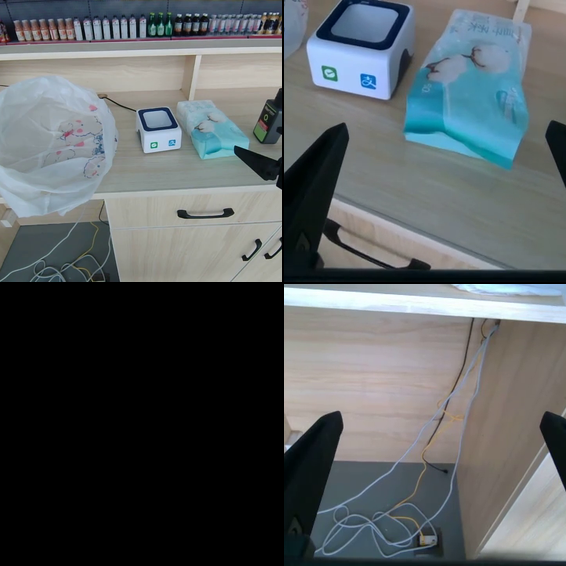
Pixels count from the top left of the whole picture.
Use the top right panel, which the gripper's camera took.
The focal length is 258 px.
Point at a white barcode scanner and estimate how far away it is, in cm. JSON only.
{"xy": [362, 47], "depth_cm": 27.0}
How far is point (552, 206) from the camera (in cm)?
23.1
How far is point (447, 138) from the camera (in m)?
0.23
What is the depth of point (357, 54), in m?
0.27
